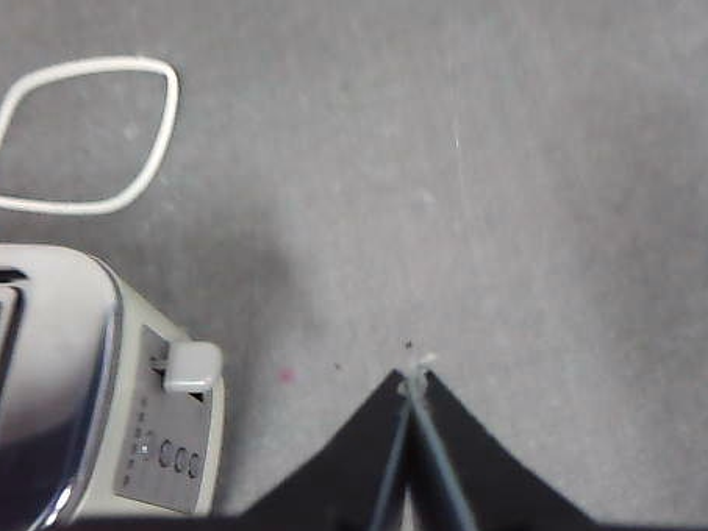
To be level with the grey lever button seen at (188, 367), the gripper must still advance 20.4 cm.
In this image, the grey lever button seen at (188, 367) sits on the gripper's left.
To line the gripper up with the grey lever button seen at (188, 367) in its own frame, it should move 12.2 cm to the left and 11.8 cm down.
